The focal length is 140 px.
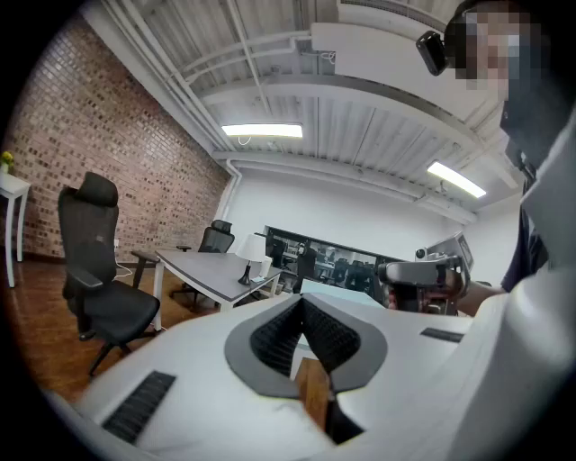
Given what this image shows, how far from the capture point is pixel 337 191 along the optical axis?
274.0 cm

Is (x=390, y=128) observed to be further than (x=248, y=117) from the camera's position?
No

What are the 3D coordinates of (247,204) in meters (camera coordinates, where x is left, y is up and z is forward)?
(1.119, 0.467, 2.871)

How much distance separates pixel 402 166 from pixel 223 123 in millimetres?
3481

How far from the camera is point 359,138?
71.80 inches

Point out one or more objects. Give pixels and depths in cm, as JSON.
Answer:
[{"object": "lamp", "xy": [249, 257], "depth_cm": 83.9}]

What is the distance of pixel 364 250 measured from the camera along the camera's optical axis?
2.436 metres

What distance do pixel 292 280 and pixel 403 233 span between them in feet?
8.283

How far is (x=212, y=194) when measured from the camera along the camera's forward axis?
272.8 cm

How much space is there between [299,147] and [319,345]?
2890 mm

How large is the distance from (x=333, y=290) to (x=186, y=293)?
1.930 metres

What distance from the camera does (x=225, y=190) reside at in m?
3.045

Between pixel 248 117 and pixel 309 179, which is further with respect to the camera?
pixel 309 179

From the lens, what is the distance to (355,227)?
254.6 cm

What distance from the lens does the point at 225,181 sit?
300.1 cm

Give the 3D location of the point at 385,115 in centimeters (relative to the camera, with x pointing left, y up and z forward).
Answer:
(-113.5, 144.3, 129.0)

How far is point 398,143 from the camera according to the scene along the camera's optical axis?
161.8 cm

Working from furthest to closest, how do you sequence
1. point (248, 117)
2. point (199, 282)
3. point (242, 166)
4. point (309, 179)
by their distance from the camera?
point (309, 179) → point (242, 166) → point (248, 117) → point (199, 282)
